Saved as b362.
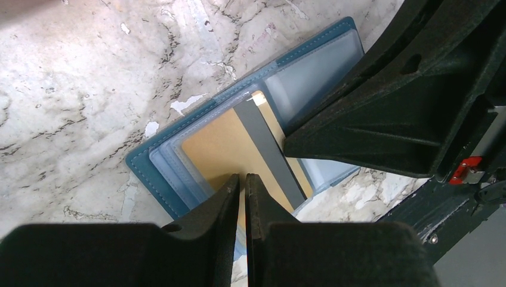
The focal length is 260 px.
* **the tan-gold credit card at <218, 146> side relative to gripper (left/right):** left
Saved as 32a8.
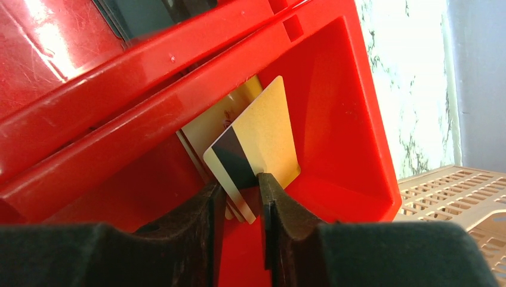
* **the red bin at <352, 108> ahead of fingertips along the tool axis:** 0.7 centimeters
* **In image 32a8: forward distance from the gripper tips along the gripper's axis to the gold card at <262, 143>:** 1.2 centimeters
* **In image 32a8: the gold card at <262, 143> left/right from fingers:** 1.1 centimeters right
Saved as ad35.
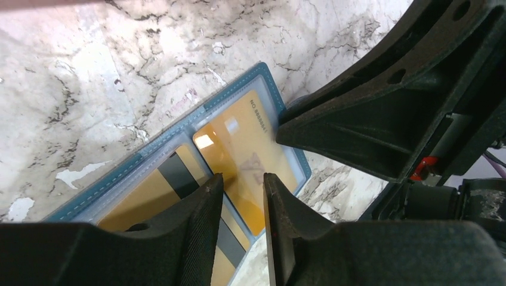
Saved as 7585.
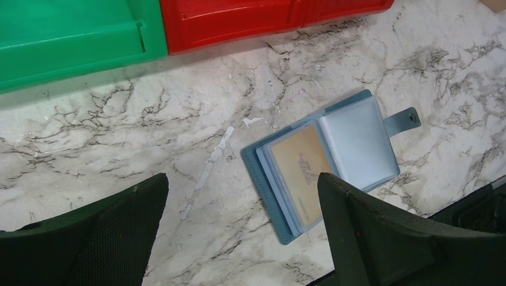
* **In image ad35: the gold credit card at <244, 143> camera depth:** 17.1 centimeters
